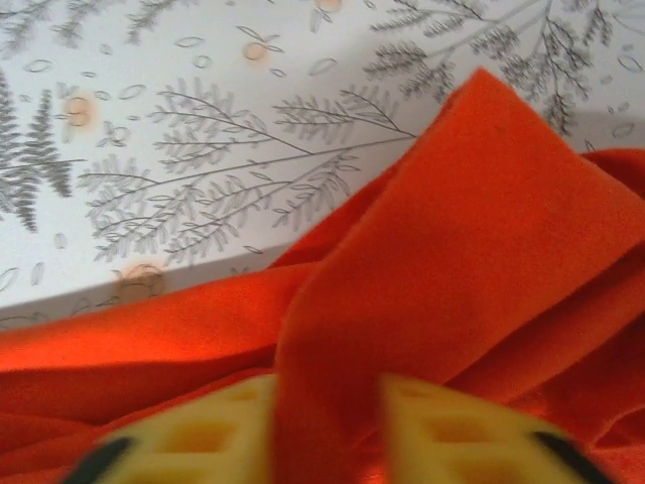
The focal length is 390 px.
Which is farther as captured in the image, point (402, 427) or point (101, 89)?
point (101, 89)

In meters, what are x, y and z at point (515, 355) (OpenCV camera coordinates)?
(0.050, 0.030, 0.103)

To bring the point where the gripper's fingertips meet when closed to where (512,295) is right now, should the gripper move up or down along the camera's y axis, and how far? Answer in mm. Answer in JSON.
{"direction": "up", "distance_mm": 22}

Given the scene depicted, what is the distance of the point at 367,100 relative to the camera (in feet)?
0.51

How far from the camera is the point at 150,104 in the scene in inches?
6.39

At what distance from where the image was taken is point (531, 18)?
0.16 meters

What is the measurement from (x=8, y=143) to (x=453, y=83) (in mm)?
185

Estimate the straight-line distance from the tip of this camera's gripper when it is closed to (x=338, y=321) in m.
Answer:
0.02

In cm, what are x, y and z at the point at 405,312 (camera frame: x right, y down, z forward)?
(2.0, 1.7, 9.8)

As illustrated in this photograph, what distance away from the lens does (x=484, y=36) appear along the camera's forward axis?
0.518 ft

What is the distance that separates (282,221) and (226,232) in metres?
0.02

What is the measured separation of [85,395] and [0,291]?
0.06 meters

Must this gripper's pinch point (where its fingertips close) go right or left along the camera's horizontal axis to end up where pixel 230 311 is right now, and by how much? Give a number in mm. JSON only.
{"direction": "left", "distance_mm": 33}

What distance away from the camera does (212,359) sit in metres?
0.13

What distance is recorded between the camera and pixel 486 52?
0.16 metres

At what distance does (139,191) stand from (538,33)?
17.2 cm

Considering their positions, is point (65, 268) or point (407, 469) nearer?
point (407, 469)

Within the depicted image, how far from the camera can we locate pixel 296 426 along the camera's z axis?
0.294 ft

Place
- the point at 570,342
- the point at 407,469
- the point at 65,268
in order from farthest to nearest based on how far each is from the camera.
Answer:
the point at 65,268
the point at 570,342
the point at 407,469

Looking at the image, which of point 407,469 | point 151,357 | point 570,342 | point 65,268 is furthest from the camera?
point 65,268

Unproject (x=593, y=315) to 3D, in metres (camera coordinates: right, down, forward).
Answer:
(0.070, 0.019, 0.102)

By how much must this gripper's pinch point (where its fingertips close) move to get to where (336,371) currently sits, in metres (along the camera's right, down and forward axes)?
(0.001, -0.004, 0.003)

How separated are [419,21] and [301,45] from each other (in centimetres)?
5.0

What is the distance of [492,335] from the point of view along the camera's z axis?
3.81 inches

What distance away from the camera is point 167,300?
13.3 centimetres

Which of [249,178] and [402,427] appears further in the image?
[249,178]

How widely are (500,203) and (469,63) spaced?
0.09m
